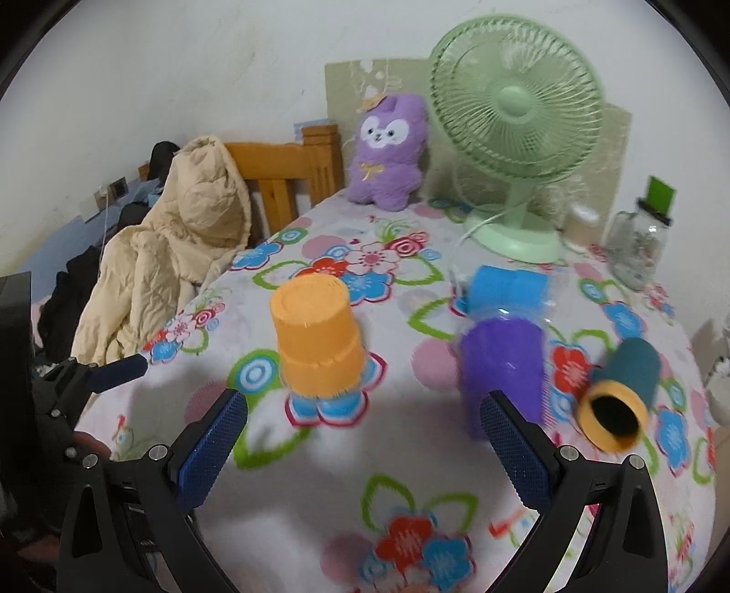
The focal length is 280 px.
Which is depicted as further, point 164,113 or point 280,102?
point 164,113

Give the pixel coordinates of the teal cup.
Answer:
(620, 392)

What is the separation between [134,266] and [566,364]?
0.658 m

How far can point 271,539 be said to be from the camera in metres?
0.131

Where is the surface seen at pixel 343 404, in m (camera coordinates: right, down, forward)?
(-0.015, 0.072, 0.210)

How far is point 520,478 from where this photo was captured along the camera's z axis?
0.227 feet

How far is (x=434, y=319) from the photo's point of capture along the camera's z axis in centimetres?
27.3

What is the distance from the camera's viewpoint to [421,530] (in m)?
0.136

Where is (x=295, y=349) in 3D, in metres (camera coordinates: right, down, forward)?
(-0.043, 0.024, 0.177)

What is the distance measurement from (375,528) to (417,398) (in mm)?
106

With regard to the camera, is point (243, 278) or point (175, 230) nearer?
point (243, 278)

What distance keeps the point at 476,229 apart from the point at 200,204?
0.559 m

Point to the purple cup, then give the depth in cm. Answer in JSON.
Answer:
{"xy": [502, 361], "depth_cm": 16.3}

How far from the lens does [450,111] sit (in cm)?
25.9

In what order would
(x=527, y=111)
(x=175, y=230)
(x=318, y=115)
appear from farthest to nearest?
(x=175, y=230)
(x=318, y=115)
(x=527, y=111)

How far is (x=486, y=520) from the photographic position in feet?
0.441

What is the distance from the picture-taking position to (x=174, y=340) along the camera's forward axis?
0.861 ft

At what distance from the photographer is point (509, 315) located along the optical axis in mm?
175

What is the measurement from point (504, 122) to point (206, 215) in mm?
598
